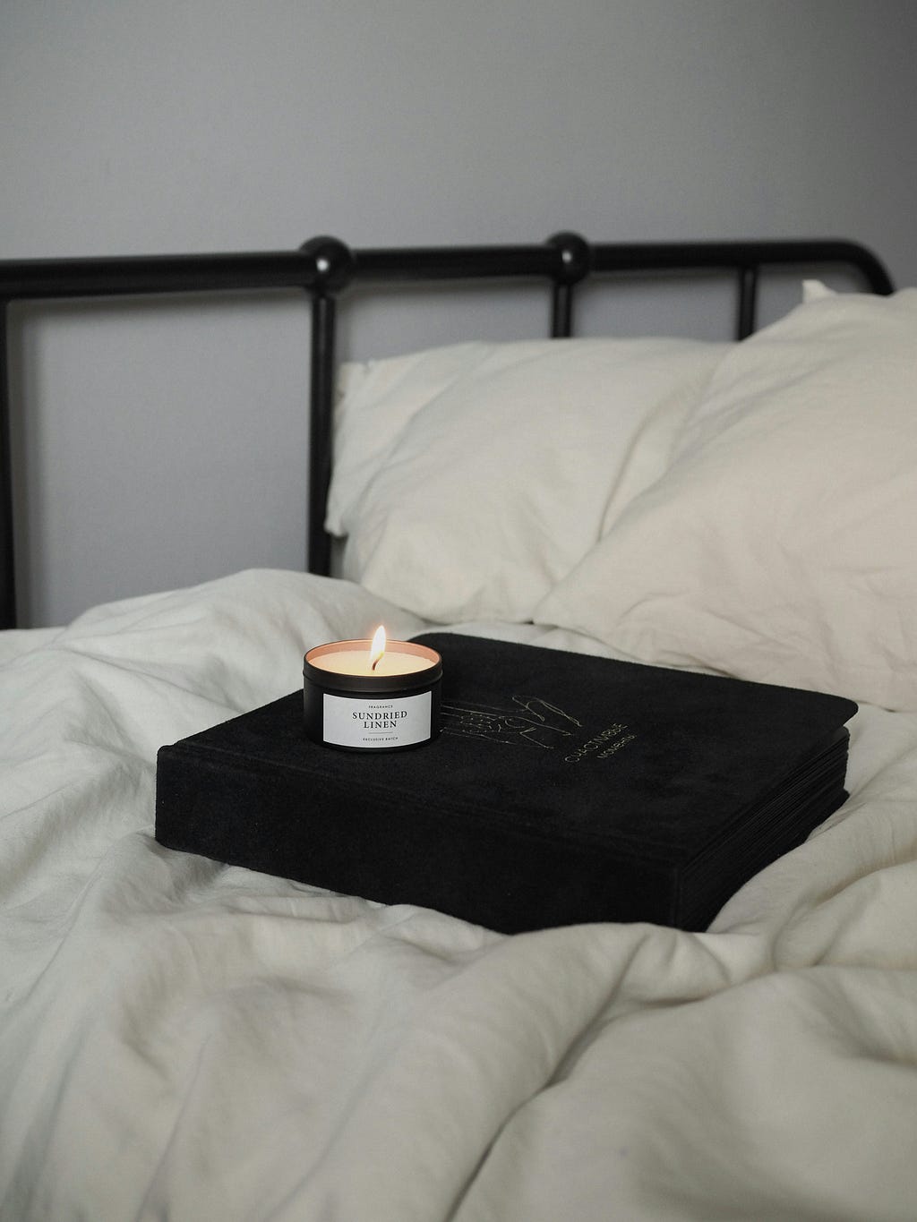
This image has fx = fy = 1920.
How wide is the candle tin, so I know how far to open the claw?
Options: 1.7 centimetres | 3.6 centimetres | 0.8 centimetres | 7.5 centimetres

7.5 centimetres

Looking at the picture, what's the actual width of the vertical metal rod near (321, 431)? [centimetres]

1.9 centimetres

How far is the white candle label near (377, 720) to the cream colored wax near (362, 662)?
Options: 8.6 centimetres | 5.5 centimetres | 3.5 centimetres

8.6 centimetres

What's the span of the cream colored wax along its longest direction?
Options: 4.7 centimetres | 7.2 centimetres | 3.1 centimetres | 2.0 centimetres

7.2 centimetres

